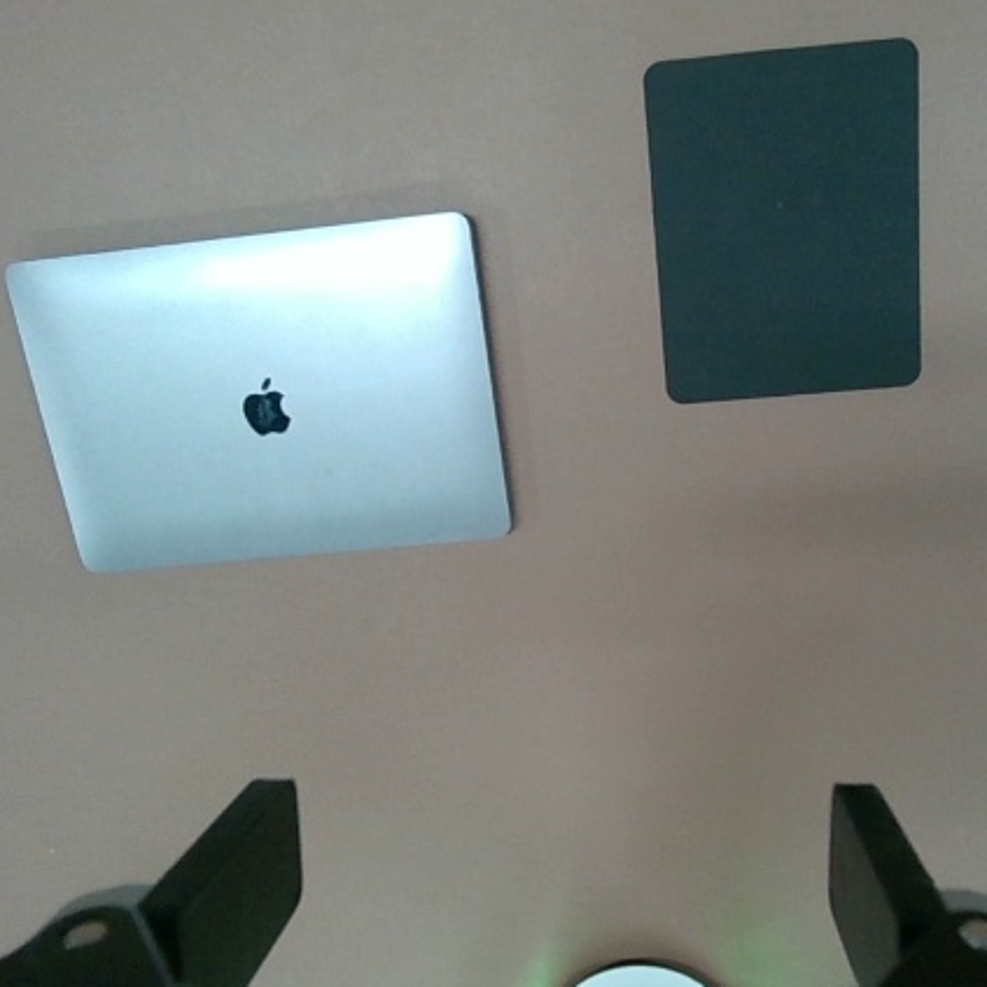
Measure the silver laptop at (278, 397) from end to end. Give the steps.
Real size ≈ 30.5 cm
Opposite edges: (45, 424), (487, 373)
Size in the image = sqrt((487 - 45)^2 + (424 - 373)^2) = 445 px
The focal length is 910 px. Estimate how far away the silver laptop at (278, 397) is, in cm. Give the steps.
Depth = focal length * real size / size in the image = 910 * 30.5 / 445 = 62.4 cm
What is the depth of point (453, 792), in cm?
67.4
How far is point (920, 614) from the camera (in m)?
0.628
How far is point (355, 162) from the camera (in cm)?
56.2
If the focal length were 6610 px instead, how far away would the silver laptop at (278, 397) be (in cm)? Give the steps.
Depth = focal length * real size / size in the image = 6610 * 30.5 / 445 = 453.0 cm
